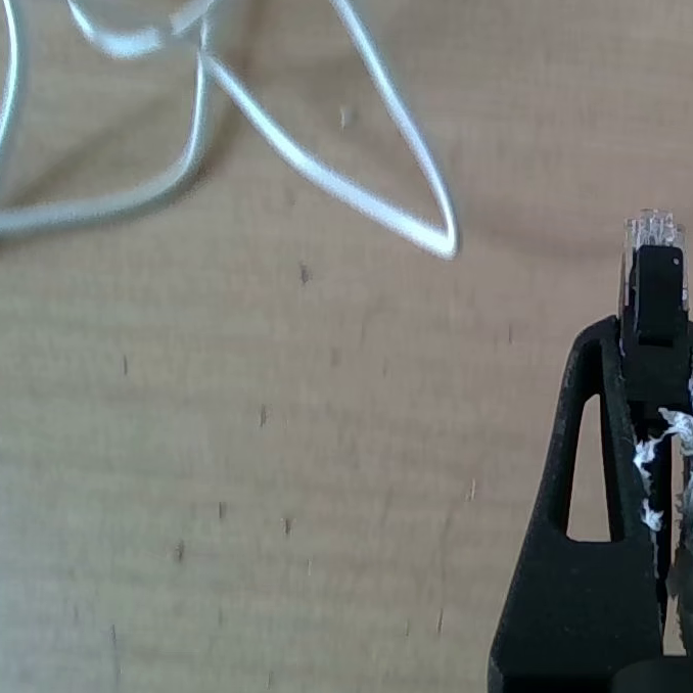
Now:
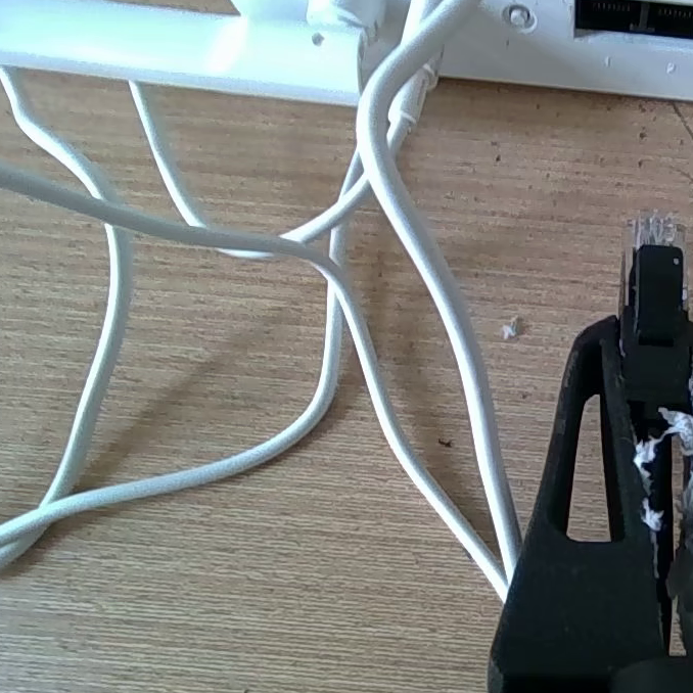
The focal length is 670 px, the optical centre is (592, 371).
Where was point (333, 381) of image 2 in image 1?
[202, 143]
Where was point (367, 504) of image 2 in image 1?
[225, 233]
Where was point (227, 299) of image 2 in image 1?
[118, 81]
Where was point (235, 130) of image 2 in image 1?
out of view
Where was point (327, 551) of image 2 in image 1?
[192, 265]
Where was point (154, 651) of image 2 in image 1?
[56, 331]
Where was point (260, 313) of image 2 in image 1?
[145, 92]
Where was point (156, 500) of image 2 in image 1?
[59, 226]
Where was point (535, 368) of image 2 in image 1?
[363, 140]
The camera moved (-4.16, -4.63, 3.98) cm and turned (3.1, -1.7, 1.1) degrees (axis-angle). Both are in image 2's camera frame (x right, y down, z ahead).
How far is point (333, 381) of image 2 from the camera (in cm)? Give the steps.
In image 1: (202, 143)
Lens distortion: small
Corrected for the turn = (202, 143) rotated by (-3.1, 1.7, -1.1) degrees = (230, 193)
Shift in y = 193 - 381 = -188 px
Pixels from centre = 193 - 371 = -178 px
Depth = (focal length * move down - pixels from centre * move ahead) / shift = (670 * (-4.63) - (-178) * 3.98) / (-188) = (-3102.1 - (-708.44)) / (-188) = -2393.66 / (-188) = 12.7 cm
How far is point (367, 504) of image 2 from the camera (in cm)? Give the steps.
In image 1: (225, 233)
Lens distortion: small
Corrected for the turn = (225, 233) rotated by (-3.1, 1.7, -1.1) degrees = (252, 279)
Shift in y = 279 - 504 = -225 px
Pixels from centre = 279 - 371 = -92 px
Depth = (focal length * move down - pixels from centre * move ahead) / shift = (670 * (-4.63) - (-92) * 3.98) / (-225) = (-3102.1 - (-366.16)) / (-225) = -2735.94 / (-225) = 12.2 cm
